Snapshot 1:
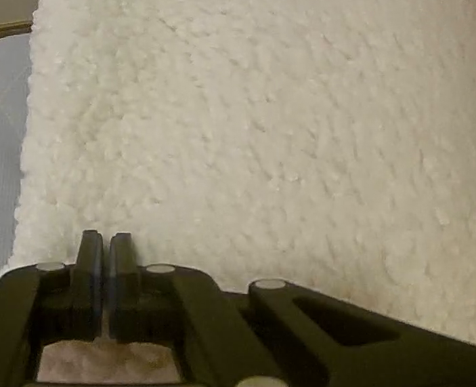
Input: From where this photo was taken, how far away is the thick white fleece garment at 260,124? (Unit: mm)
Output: about 169mm
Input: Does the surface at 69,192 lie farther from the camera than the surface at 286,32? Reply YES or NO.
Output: NO
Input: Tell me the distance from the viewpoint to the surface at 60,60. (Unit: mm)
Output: about 167mm
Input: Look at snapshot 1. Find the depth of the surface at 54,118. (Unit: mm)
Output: about 157mm
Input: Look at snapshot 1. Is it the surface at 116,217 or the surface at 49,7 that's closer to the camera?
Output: the surface at 116,217
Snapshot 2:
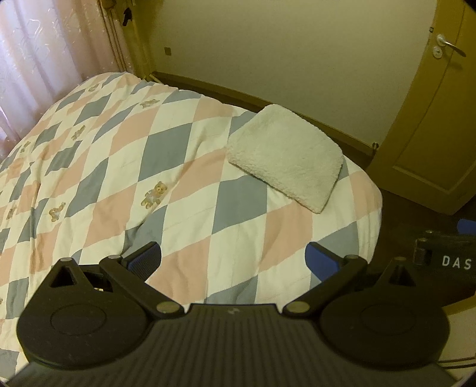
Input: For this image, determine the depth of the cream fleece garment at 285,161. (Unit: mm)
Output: about 535mm
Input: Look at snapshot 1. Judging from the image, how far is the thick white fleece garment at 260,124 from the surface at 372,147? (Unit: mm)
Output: about 40mm
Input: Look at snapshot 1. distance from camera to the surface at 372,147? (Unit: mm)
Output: about 169mm
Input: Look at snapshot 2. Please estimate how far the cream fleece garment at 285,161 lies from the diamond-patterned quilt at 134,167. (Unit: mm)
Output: about 420mm
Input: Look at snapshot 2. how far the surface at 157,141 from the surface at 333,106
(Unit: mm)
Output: about 1236mm
